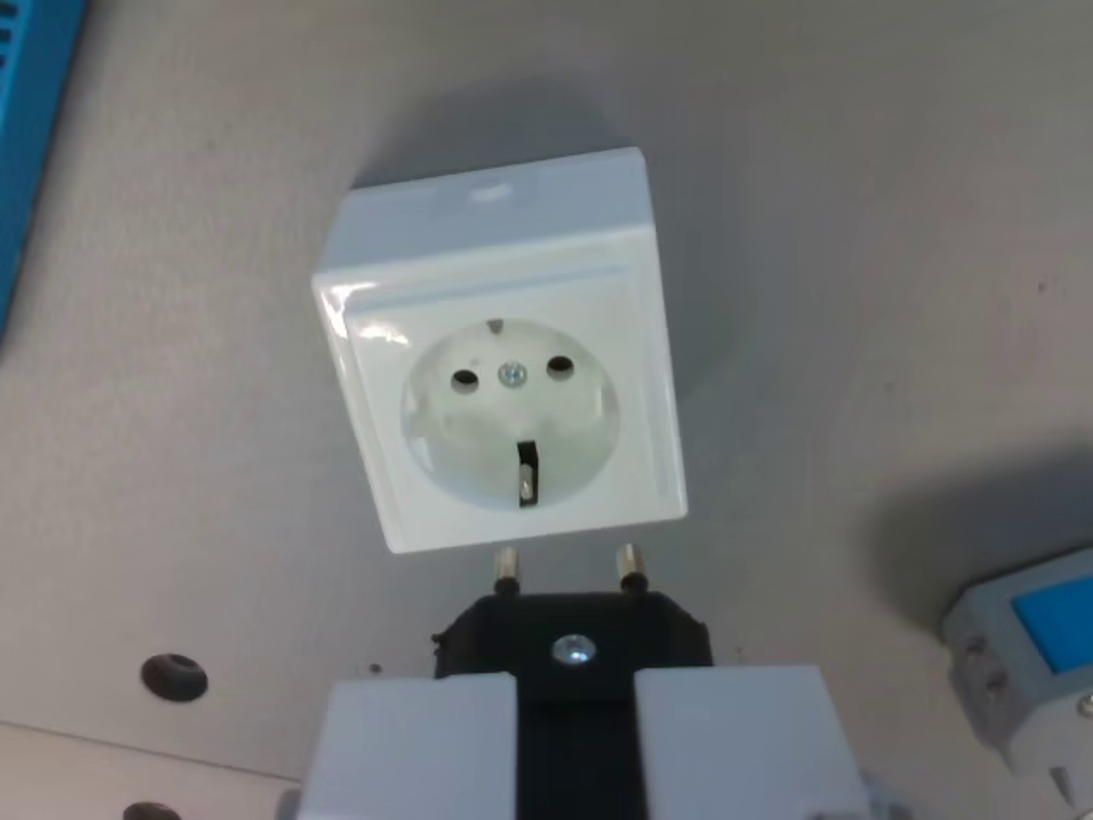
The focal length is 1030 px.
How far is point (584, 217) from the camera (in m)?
0.182
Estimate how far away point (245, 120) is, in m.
0.212
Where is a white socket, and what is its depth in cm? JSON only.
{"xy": [496, 323], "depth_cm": 18.3}
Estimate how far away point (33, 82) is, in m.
0.191
